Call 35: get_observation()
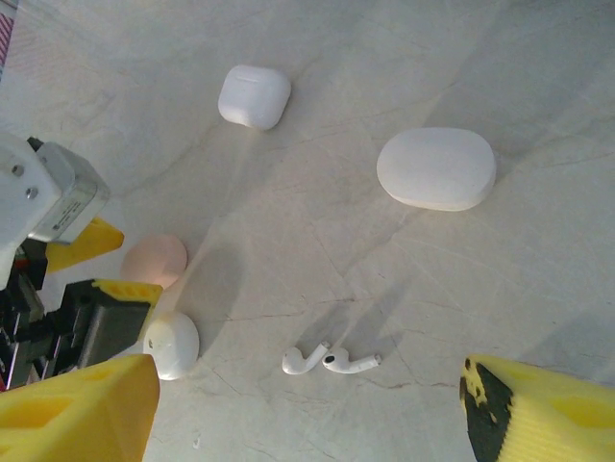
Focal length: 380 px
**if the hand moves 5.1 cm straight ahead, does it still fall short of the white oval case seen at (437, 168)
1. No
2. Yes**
2

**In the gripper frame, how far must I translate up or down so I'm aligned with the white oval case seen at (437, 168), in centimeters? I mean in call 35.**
up by 1.7 cm

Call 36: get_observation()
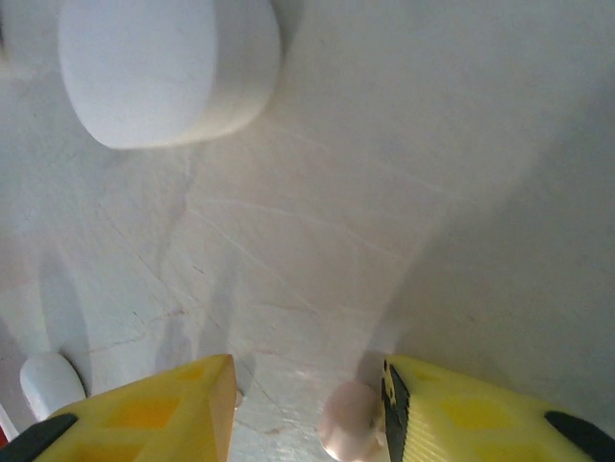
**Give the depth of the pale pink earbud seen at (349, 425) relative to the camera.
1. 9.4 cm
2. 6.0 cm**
1

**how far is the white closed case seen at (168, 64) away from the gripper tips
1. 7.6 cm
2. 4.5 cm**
1

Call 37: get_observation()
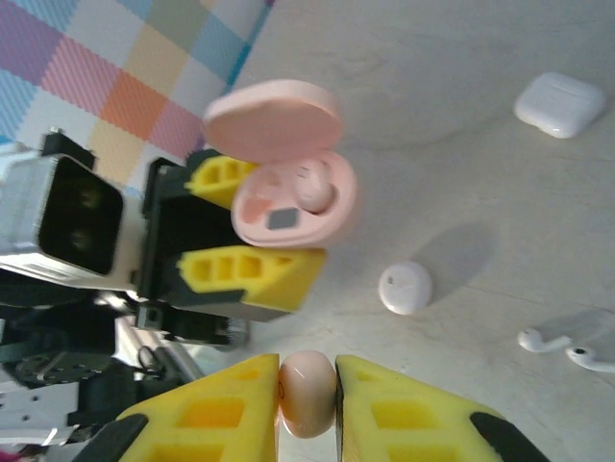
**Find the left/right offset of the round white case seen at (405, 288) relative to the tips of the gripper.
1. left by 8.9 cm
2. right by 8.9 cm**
2

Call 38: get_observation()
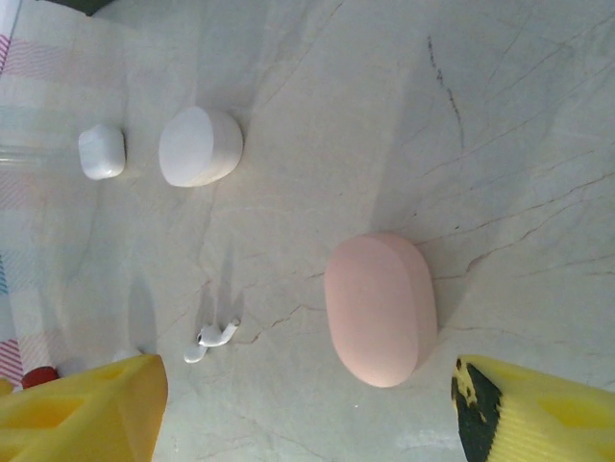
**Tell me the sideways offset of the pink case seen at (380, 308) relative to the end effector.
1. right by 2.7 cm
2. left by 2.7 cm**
1

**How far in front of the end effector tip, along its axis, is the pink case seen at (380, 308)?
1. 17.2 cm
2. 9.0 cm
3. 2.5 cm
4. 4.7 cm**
4

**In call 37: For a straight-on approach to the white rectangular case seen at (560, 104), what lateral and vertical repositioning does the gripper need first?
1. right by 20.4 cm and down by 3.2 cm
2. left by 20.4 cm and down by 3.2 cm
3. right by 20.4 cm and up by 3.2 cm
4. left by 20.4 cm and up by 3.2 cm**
3

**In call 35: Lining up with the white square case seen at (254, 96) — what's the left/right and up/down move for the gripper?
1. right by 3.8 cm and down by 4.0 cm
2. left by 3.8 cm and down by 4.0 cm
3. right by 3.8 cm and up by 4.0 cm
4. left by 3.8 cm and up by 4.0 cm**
4

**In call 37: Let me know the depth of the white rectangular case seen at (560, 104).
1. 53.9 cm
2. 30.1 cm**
2

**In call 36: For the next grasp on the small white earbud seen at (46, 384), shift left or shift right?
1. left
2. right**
1

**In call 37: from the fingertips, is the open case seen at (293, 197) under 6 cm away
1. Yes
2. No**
2

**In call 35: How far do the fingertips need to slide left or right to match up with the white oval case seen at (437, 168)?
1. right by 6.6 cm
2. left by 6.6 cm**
1

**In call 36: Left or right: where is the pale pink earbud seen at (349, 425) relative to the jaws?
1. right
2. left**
1

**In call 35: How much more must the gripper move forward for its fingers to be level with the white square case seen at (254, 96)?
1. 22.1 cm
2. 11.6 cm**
1

